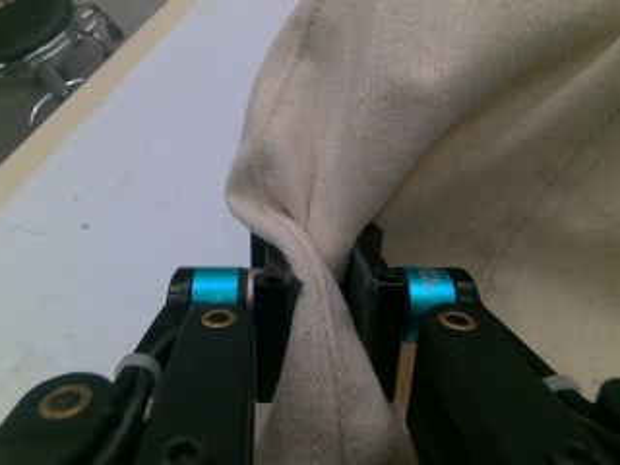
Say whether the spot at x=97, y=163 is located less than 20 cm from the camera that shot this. no
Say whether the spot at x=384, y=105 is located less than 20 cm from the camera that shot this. yes
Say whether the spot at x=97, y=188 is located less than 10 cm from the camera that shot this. no
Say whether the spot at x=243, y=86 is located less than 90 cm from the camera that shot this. yes
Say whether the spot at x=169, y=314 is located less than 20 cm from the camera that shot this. yes
